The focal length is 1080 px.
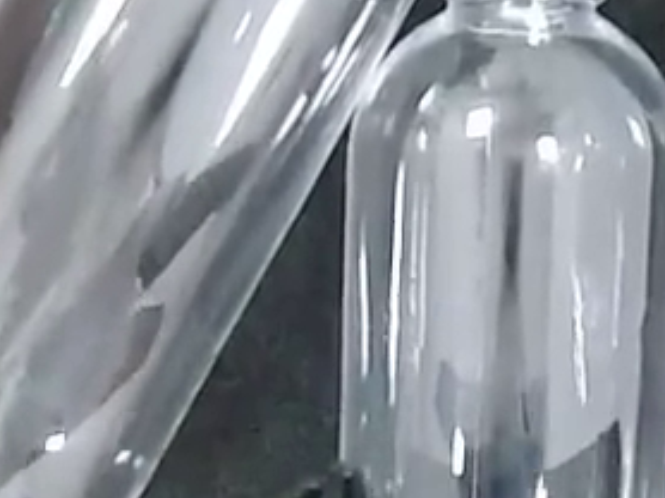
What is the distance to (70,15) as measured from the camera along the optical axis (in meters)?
0.132

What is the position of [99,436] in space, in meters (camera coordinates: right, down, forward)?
(-0.029, 0.023, 0.137)

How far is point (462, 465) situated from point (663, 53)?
2.75 inches

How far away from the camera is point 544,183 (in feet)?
0.392

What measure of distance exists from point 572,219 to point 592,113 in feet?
0.040

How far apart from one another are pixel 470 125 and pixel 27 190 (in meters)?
0.052

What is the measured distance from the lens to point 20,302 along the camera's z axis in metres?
0.133

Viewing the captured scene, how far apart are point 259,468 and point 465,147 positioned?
0.062 meters

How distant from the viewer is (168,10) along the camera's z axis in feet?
0.428

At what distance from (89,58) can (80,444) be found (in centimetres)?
4.6

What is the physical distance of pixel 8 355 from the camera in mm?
133

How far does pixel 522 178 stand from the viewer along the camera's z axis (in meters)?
0.119

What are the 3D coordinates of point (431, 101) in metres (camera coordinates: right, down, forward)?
(0.011, -0.017, 0.124)

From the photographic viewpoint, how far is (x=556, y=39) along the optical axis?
4.93 inches

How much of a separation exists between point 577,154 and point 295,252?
0.050 meters

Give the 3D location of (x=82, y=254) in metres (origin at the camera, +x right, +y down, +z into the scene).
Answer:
(-0.029, 0.001, 0.134)

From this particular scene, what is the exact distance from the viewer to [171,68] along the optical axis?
13.2cm

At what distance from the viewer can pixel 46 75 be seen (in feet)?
0.434
